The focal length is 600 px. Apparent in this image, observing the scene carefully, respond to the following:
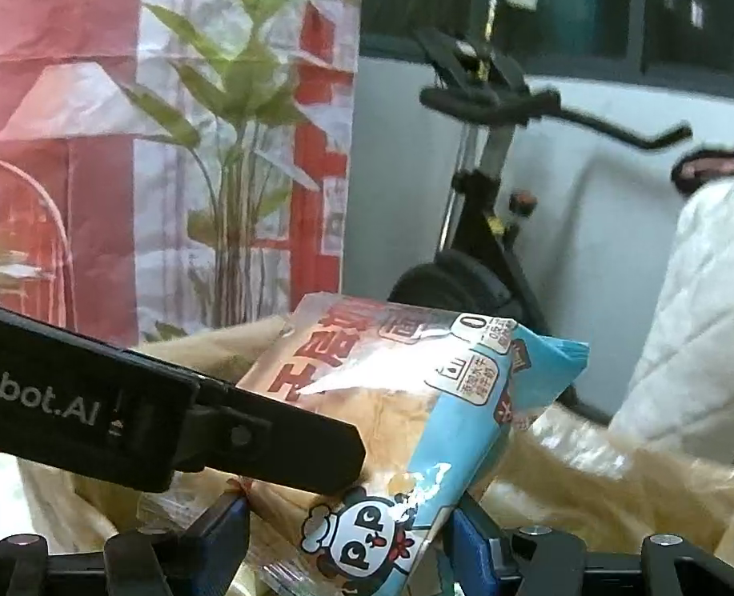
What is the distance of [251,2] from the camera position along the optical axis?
3.118ft

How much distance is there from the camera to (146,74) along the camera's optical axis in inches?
35.54

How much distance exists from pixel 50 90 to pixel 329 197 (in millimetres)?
554

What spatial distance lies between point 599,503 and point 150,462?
0.246 meters

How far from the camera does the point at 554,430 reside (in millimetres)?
289

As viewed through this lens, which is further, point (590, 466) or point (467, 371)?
point (590, 466)

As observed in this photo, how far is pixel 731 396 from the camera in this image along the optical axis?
1.862ft

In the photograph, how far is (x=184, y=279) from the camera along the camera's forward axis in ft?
3.447

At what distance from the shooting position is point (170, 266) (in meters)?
1.030

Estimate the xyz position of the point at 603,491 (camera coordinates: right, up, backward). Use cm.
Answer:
(11.6, -9.2, -26.5)

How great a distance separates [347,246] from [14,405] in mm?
1586

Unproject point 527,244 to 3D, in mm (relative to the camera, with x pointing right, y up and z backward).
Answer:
(427, 148, -1561)

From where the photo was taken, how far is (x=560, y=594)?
0.236ft

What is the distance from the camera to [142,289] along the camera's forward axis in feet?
3.330

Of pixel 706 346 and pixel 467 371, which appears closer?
pixel 467 371

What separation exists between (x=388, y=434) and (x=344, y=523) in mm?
23

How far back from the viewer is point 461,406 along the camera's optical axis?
135 mm

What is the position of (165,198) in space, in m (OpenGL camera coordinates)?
(-0.345, 0.176, -0.988)

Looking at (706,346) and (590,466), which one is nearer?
(590,466)

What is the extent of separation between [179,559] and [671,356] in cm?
67.7

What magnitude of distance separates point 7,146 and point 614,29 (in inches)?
57.43

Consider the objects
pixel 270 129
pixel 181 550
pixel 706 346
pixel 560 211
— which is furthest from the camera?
pixel 560 211

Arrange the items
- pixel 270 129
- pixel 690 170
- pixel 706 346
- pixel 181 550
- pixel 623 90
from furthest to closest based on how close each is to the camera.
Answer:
pixel 623 90
pixel 270 129
pixel 690 170
pixel 706 346
pixel 181 550
